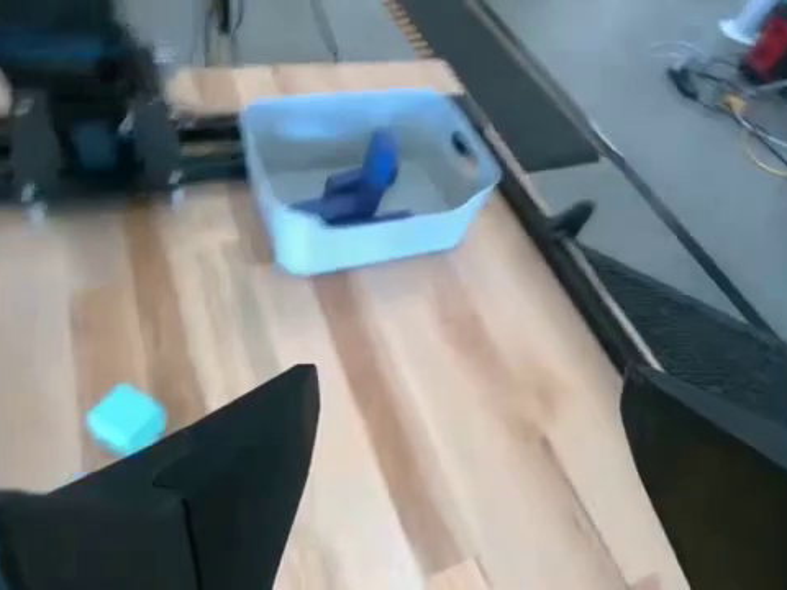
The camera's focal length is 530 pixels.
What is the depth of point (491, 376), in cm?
43.5
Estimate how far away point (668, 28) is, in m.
3.330
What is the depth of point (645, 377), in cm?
9.7
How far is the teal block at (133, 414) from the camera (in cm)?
31.2
